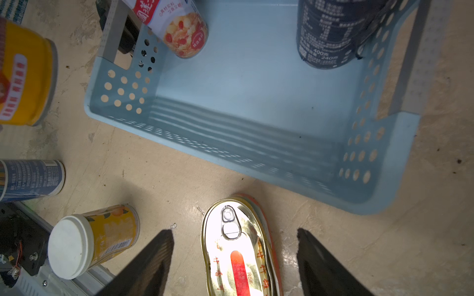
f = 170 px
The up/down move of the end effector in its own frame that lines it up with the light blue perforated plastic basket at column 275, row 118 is 0.9 in up.
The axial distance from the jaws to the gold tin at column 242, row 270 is 1.3 in.
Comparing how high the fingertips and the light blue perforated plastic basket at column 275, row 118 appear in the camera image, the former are lower.
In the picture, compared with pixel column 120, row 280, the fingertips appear higher.
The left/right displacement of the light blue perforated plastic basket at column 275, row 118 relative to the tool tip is 2.0 in to the right.
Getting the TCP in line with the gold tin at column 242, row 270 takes 0.3 in to the right and 3.4 in down.
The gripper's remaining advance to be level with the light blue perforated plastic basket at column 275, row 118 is 5.4 in.
